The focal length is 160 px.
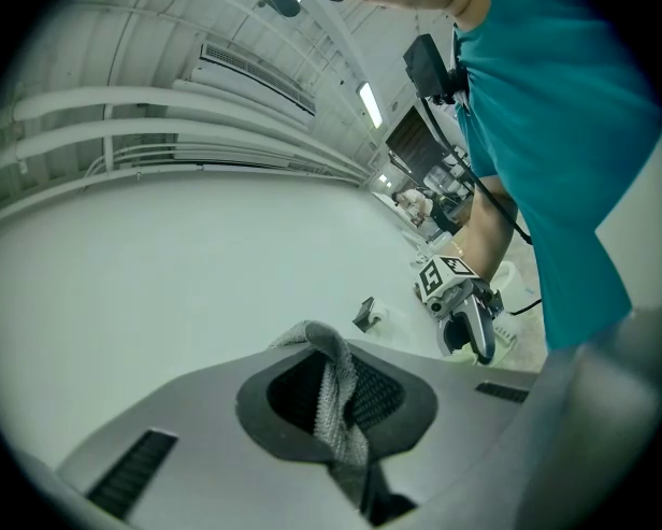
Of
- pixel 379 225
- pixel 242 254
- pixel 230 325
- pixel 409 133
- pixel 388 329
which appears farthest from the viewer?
pixel 409 133

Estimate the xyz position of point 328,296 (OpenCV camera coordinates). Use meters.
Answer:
(-0.014, 0.170, 0.872)

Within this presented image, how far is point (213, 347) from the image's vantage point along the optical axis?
41.8cm

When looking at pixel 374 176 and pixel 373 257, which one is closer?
pixel 373 257

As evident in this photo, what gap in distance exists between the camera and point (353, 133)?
97.26 inches

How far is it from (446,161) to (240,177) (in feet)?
16.776

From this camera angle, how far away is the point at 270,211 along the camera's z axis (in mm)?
1108

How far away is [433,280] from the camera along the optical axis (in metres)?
0.263

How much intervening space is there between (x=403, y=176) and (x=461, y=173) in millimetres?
2078

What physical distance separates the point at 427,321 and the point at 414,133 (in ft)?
15.868

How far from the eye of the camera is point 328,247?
1.211 m

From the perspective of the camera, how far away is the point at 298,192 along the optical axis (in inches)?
63.38

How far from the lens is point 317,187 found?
2.096 metres

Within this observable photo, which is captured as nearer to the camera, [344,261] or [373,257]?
[344,261]

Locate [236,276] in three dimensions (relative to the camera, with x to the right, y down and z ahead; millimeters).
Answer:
(-403, 53, 637)

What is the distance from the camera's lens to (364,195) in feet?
12.329

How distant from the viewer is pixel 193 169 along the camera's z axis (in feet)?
2.608

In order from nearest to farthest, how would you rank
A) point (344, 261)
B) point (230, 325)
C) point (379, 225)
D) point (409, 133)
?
point (230, 325), point (344, 261), point (379, 225), point (409, 133)

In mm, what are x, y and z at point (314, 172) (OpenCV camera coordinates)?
(-242, -1358, 2169)

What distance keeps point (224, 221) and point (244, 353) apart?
2.278 feet

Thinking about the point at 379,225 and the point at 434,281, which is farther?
the point at 379,225

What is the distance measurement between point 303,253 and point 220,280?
52.1 cm

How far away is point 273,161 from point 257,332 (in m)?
1.690
